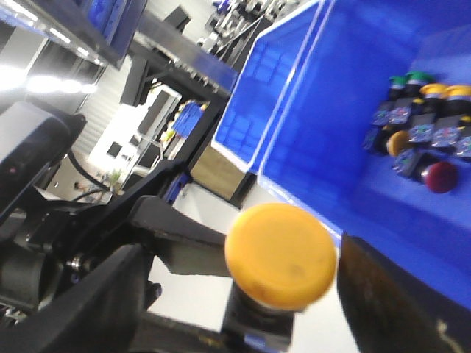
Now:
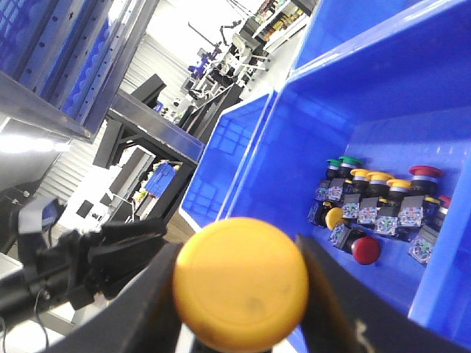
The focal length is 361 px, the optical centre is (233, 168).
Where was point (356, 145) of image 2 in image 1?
[425, 61]
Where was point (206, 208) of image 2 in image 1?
[240, 142]
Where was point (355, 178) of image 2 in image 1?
[428, 95]
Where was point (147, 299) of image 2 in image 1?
on the gripper
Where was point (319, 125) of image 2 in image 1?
[382, 36]
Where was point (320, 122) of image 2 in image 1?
[383, 32]
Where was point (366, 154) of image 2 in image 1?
[438, 70]
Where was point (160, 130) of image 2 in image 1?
[191, 57]
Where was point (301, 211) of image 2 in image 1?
[354, 138]
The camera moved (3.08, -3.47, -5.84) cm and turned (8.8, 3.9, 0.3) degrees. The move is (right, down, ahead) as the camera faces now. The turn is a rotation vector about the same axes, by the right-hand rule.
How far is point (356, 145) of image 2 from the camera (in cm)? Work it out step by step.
Same point in image 1: (425, 61)
Lens distortion: small
Corrected for the turn = (425, 61) rotated by (-8.8, -3.9, -0.3) degrees = (389, 121)
Shift in x = 389 - 356 = 33 px
Pixels from centre = 389 - 233 = 156 px
Depth = (focal length * move right - pixels from centre * move ahead) / shift = (361 * 3.08 - 156 * (-5.84)) / 33 = (1111.88 - (-911.04)) / 33 = 2022.92 / 33 = 61.3 cm
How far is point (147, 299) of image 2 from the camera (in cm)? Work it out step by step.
Same point in image 1: it moves with the camera, so can't triangulate
Depth by eye ~ 8.0 cm
